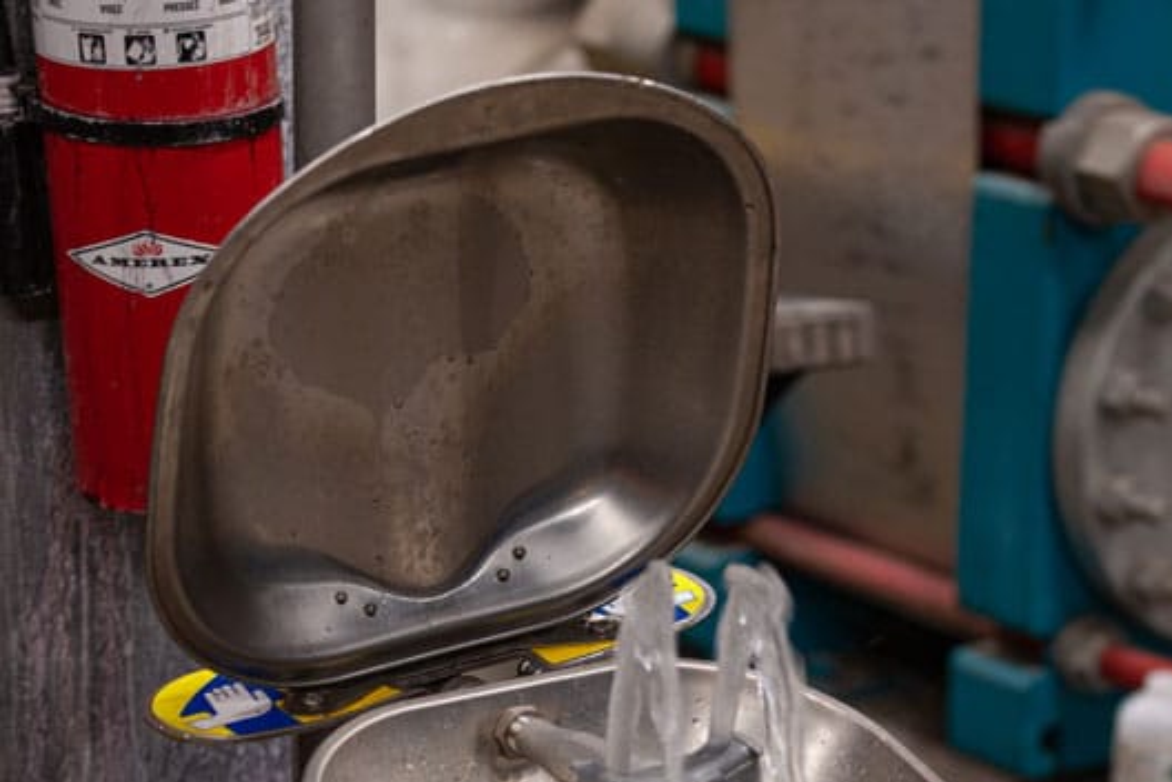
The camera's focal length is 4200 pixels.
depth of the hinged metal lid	2.18 metres
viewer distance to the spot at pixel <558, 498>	2.25 metres
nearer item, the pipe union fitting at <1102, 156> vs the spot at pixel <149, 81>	The spot at pixel <149, 81>
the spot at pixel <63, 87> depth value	2.14 metres
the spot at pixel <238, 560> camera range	2.14 metres
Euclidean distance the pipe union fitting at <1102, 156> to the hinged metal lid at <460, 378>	0.99 metres
